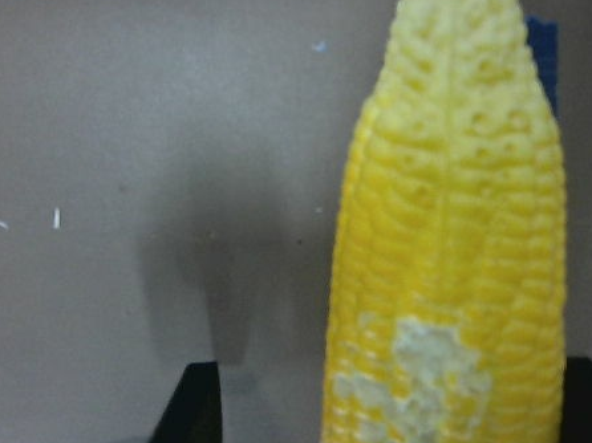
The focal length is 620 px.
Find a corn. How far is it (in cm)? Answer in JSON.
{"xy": [444, 366], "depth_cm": 11.0}
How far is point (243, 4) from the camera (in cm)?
12.7
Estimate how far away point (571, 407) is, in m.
0.128
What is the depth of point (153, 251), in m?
0.147
